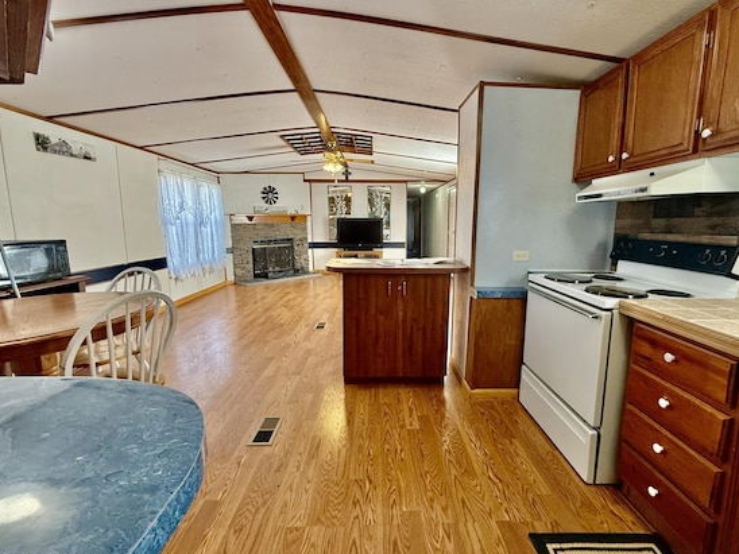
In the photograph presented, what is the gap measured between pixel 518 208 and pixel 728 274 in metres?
1.14

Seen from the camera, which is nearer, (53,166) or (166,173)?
(53,166)

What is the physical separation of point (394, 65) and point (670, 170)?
1.78 m

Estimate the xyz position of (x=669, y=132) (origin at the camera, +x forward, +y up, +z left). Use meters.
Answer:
(1.59, 0.69, -1.43)

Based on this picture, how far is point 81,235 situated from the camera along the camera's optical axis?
380 centimetres

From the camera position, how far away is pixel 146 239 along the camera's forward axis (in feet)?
16.1

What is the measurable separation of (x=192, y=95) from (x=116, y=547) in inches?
132

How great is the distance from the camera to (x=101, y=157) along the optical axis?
4075 millimetres

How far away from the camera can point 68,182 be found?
12.0ft

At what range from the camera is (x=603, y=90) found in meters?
2.05

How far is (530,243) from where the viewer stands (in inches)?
94.8

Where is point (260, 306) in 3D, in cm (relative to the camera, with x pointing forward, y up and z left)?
(539, -43, 159)

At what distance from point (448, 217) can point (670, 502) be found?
6.88 meters

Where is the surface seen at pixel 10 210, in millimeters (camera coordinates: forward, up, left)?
(3068, 546, 2916)

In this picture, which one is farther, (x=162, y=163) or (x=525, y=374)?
(x=162, y=163)

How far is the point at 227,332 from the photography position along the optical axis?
13.7 ft

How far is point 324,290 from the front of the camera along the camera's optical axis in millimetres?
6486

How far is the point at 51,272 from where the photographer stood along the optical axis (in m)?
2.95

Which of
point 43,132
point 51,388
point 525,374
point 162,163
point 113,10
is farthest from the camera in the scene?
point 162,163

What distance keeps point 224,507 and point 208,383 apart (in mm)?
1381

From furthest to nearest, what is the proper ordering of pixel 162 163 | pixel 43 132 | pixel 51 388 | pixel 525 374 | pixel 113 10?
1. pixel 162 163
2. pixel 43 132
3. pixel 525 374
4. pixel 113 10
5. pixel 51 388

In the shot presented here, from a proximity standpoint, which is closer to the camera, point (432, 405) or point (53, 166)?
point (432, 405)

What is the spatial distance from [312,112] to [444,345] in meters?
2.67
